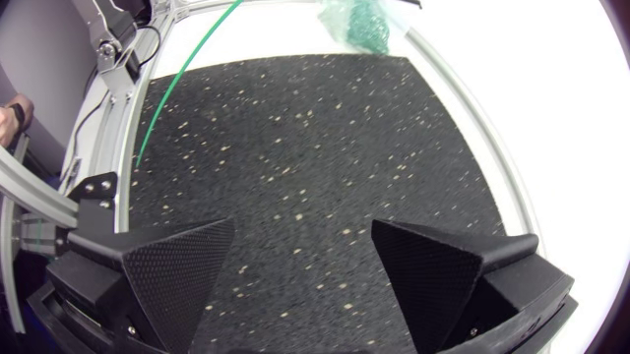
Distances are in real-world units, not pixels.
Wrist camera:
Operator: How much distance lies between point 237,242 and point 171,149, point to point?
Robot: About 16.8 centimeters.
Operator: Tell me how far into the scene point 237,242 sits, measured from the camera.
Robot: About 23.9 centimeters.
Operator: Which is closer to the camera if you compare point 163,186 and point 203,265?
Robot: Point 203,265.
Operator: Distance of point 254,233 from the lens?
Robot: About 24.6 centimeters.
